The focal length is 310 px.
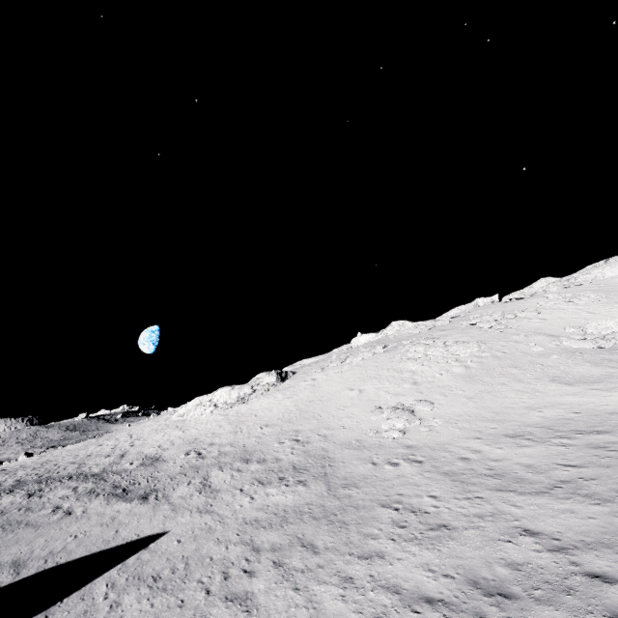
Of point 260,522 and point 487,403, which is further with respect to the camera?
point 487,403

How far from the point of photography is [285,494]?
581 inches

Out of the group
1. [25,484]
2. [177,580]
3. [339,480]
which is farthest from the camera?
[25,484]

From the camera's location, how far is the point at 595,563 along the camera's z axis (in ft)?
24.1

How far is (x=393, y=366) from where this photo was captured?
31016 millimetres

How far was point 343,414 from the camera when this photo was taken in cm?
2395

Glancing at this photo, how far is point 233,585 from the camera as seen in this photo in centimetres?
938

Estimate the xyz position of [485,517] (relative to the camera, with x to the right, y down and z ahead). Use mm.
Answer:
(5708, 6740, 10008)

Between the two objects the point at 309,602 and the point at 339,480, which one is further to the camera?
the point at 339,480

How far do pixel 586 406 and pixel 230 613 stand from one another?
19.3 meters

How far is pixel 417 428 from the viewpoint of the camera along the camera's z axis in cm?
1898

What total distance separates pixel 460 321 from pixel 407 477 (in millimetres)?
31436

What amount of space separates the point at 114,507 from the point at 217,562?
923cm

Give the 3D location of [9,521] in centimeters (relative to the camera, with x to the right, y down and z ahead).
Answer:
(-1562, 1109, 1609)

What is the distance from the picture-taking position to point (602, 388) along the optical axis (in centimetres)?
1812

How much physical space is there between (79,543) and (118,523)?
5.01 feet

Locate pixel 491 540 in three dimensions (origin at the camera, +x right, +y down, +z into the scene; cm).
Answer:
(528, 668, 892)

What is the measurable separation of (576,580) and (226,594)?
902cm

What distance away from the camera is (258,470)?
713 inches

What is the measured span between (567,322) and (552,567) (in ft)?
104

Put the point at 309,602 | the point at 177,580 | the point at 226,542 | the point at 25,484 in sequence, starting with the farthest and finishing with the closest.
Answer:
the point at 25,484 → the point at 226,542 → the point at 177,580 → the point at 309,602

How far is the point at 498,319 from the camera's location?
36406 millimetres
